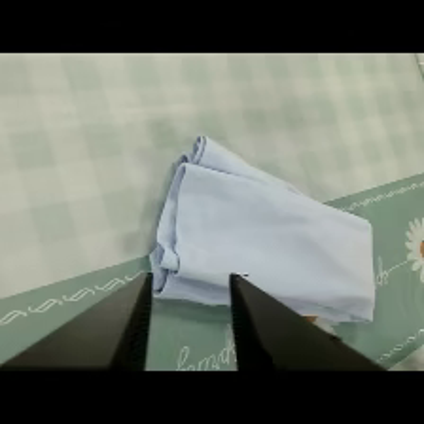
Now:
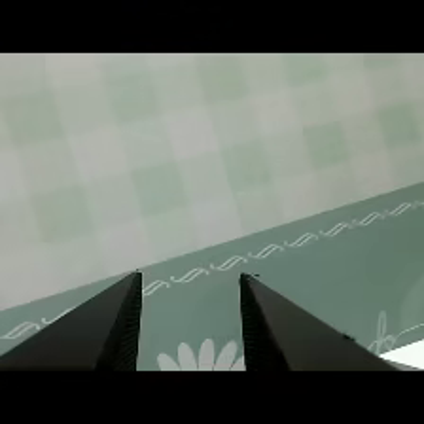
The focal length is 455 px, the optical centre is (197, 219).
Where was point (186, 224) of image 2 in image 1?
[75, 252]
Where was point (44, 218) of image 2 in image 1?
out of view
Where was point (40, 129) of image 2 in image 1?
out of view
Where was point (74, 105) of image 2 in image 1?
out of view
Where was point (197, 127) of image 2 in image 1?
[83, 179]
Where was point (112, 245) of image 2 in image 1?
[13, 268]
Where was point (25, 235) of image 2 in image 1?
out of view
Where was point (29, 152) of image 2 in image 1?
out of view
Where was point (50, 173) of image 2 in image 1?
out of view
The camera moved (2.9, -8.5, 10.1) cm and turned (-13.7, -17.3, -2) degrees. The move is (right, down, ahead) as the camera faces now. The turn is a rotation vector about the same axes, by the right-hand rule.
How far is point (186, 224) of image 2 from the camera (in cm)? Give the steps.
Match in image 1: (75, 252)
Lens distortion: small
Without the rotation = (75, 252) rotated by (13.7, 17.3, 2) degrees = (216, 141)
Shift in y = 141 - 224 = -83 px
Pixels from centre = 141 - 219 = -78 px
Depth = (focal length * move down - pixels from centre * move ahead) / shift = (455 * (-8.5) - (-78) * 10.1) / (-83) = (-3867.5 - (-787.8)) / (-83) = -3079.7 / (-83) = 37.1 cm
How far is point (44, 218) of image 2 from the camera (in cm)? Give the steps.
Match in image 1: out of view, so can't triangulate
Estimated depth ~ 34.3 cm
